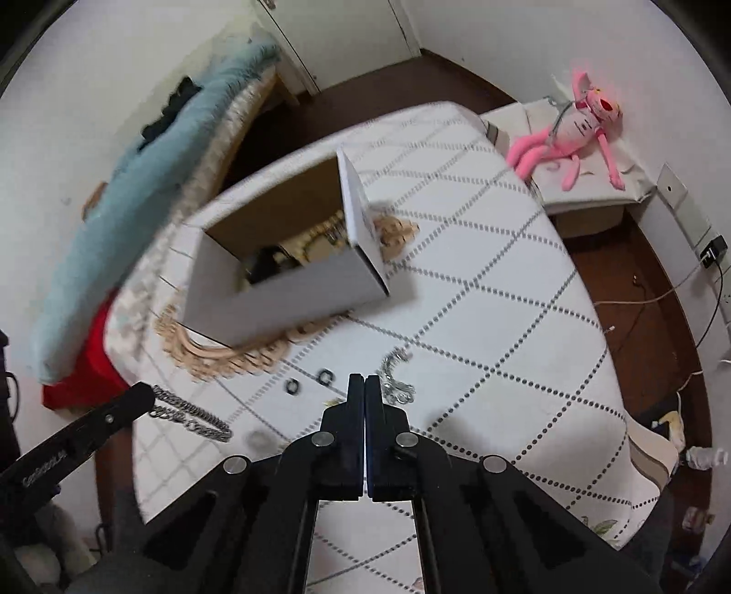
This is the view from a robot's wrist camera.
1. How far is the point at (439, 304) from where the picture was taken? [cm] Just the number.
20.8
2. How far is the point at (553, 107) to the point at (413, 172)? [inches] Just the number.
28.0
